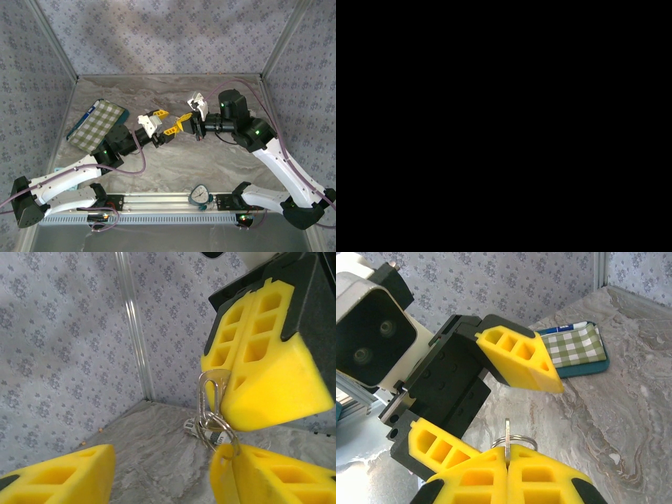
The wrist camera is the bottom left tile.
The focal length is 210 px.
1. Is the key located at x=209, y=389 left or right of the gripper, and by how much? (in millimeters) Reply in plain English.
With respect to the gripper tips, the lateral displacement of the key located at x=209, y=389 is 15 millimeters to the right.
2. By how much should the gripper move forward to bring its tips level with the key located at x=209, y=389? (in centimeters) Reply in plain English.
Moving straight along its axis, the tool tip reaches the level of the key located at x=209, y=389 after 0.9 centimeters.
